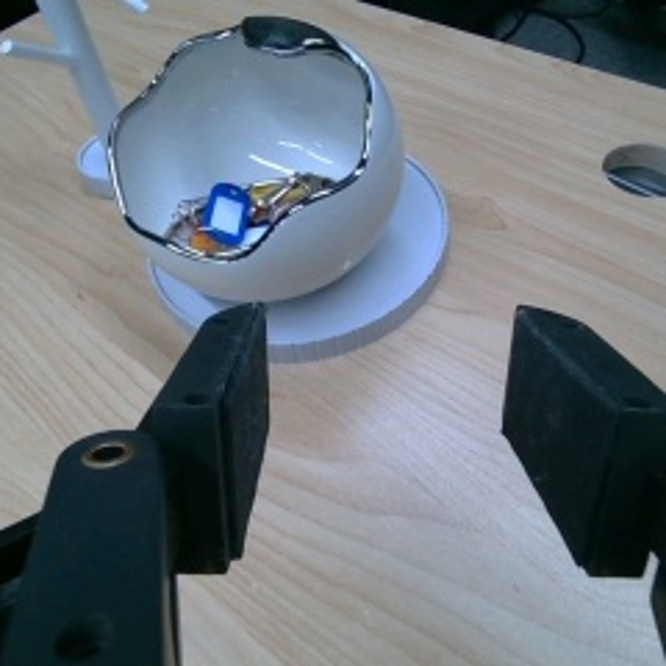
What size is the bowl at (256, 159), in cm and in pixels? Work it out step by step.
Actual span ≈ 12.5 cm
Edges: (158, 266), (362, 62)
Span in the image = √((362 − 158)² + (266 − 62)²) = 288 px
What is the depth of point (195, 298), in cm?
31.4
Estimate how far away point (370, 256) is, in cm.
31.8
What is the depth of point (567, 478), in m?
0.086
